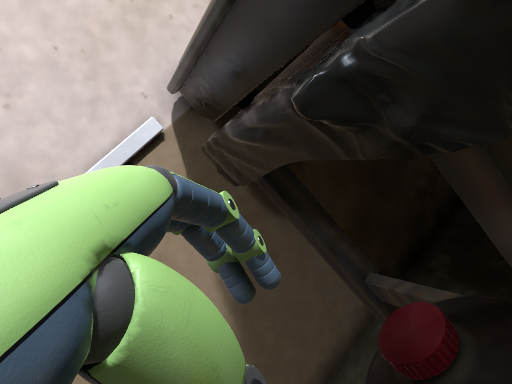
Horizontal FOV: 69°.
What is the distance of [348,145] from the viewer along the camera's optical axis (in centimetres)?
29.1

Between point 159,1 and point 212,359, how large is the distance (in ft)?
2.21

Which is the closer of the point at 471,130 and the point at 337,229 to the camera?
the point at 471,130

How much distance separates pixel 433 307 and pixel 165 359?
286mm

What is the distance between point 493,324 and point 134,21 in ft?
2.09

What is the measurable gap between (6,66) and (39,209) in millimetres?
603

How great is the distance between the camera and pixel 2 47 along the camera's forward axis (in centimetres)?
54.8

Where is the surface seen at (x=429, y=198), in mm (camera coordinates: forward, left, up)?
(840, -388, -15)

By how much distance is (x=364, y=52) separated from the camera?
218mm

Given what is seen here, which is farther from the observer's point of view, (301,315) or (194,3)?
(301,315)

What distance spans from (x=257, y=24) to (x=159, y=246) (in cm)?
39.8

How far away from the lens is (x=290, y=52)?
346 millimetres

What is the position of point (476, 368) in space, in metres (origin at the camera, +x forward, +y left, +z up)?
(0.280, -0.165, -0.132)

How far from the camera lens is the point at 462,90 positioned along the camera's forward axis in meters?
0.19

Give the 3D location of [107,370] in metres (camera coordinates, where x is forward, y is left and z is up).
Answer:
(0.075, 0.030, -0.036)

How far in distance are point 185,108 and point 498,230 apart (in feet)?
1.64

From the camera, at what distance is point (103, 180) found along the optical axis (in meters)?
0.10

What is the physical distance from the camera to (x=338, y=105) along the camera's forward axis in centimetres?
24.2

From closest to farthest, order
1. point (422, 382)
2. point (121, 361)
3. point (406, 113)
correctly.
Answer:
point (121, 361) < point (406, 113) < point (422, 382)

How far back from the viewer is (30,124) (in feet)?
1.83

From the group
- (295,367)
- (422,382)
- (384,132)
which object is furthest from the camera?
(295,367)

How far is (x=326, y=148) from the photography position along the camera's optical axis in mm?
319

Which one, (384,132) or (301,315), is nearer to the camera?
(384,132)
